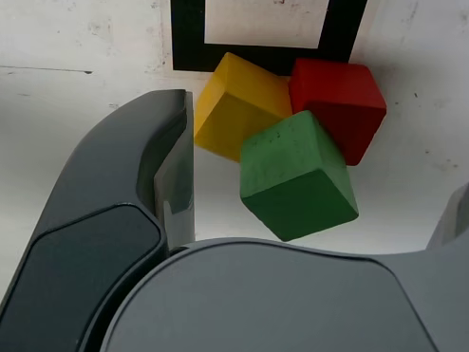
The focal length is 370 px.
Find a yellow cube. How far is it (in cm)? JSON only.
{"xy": [244, 98], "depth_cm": 18.0}
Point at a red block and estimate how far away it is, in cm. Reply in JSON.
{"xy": [341, 93], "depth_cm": 17.8}
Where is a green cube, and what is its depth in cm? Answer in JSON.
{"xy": [297, 188], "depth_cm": 15.9}
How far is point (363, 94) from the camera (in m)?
0.18
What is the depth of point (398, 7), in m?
0.18
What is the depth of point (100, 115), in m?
0.25
